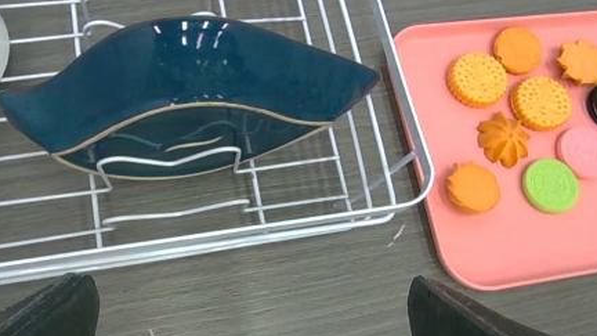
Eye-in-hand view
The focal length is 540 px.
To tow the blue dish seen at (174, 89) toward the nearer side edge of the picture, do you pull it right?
no
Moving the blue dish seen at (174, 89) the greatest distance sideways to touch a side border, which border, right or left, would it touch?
right
